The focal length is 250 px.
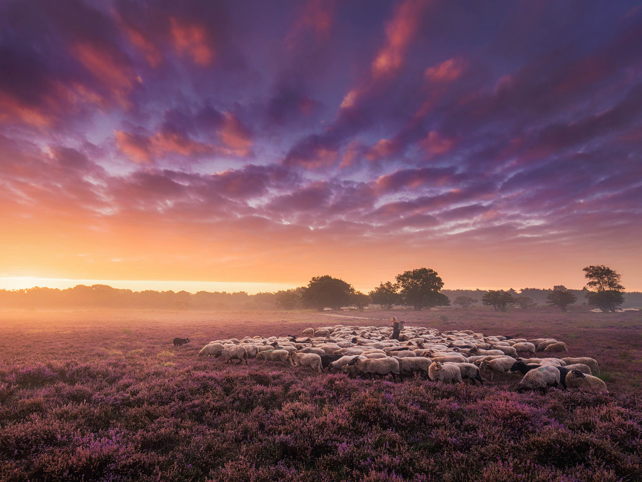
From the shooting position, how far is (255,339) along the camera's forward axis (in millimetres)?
18089

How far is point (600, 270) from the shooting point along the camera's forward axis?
6528 centimetres

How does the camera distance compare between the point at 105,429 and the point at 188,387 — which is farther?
the point at 188,387

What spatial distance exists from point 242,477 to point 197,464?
1.22 metres

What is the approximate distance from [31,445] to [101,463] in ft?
6.57

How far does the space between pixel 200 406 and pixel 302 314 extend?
172 ft

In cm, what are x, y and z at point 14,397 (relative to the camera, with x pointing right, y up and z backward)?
(-956, -495, -714)

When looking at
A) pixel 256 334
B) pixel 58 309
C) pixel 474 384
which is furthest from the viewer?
pixel 58 309

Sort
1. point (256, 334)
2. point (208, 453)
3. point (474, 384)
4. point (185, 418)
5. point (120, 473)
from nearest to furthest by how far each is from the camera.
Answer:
point (120, 473)
point (208, 453)
point (185, 418)
point (474, 384)
point (256, 334)

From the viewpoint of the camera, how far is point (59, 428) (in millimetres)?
5189

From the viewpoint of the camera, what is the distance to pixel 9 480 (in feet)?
11.7

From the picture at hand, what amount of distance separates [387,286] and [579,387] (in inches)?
2782

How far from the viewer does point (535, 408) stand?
7026 mm

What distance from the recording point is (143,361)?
40.2 ft

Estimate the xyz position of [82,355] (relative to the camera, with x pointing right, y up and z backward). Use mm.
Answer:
(-13019, -6369, -12728)

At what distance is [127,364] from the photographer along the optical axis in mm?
11681

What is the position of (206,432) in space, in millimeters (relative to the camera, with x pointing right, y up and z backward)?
(-2743, -4601, -5701)

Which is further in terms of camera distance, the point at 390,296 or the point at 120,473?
the point at 390,296

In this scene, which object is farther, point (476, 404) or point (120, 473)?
point (476, 404)

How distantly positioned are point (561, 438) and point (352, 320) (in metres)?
40.3

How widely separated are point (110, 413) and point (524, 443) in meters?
9.92

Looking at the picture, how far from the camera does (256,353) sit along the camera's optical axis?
46.6 feet

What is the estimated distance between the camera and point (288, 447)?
5.11 meters
